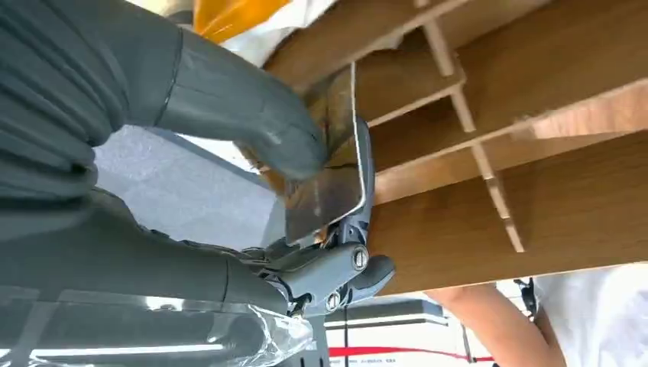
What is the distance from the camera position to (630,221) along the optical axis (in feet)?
0.557

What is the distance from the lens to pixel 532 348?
2.037ft

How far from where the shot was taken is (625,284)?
2.001 ft

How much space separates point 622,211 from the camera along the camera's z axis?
0.173 meters

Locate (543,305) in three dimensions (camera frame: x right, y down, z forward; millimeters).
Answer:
(468, 255, 699)

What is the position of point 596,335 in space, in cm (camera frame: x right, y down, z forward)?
(51.2, 28.1, 61.7)

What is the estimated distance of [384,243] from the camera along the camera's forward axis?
9.91 inches

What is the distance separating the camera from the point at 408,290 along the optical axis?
0.746ft

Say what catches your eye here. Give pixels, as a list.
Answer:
- card [325,179]
- thin dividers [451,76]

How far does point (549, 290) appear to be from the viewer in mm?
700

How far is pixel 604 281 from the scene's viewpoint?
0.629 meters

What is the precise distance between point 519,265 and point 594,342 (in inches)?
24.78
